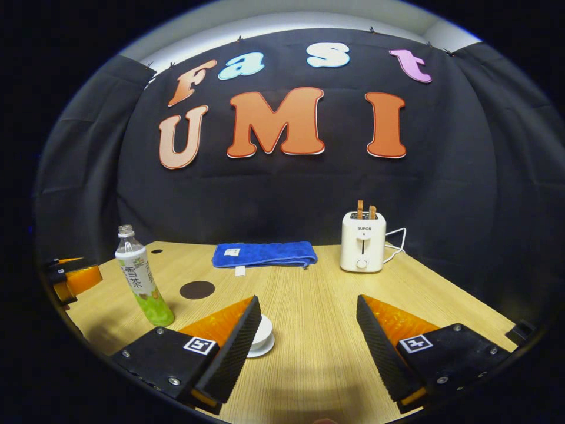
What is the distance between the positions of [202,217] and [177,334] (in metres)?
0.73

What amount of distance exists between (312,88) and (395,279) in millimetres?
791

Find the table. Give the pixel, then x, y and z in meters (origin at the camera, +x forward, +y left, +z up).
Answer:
(316, 353), at (0.194, -0.041, -0.231)

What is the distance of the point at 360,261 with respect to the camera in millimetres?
458

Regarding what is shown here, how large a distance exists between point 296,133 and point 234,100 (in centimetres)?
31.0

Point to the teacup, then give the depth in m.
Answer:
[262,335], 0.195 m

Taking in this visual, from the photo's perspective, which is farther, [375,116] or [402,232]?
[402,232]

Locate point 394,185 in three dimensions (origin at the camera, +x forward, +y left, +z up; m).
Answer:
(0.626, -0.429, 0.122)

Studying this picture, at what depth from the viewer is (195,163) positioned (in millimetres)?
691

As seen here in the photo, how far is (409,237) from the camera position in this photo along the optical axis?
2.167 feet

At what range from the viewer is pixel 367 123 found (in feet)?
1.91

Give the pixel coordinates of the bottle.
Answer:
(140, 277)

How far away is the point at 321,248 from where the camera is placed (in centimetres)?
69.7

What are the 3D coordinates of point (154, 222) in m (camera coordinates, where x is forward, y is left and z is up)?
(0.750, 0.621, -0.052)

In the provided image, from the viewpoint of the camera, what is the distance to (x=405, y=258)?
0.52 meters

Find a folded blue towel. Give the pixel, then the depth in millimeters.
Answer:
(263,254), 595 millimeters

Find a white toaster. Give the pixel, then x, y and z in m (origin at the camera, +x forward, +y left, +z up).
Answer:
[362, 248], at (0.463, -0.214, -0.112)

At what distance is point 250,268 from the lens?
545 millimetres

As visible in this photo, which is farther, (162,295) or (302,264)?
(302,264)

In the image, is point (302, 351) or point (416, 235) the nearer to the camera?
point (302, 351)

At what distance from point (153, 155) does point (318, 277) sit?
883 millimetres

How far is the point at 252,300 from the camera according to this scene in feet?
0.43
